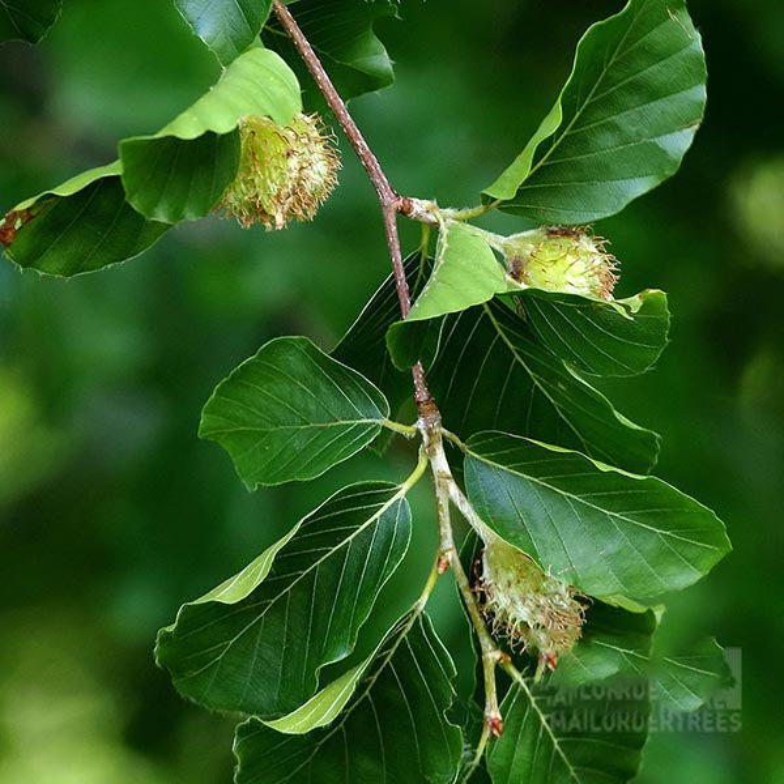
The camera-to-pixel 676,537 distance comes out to 0.358 meters.
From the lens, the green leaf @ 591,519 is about 0.361 meters away.
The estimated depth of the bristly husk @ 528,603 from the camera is 0.375 meters.
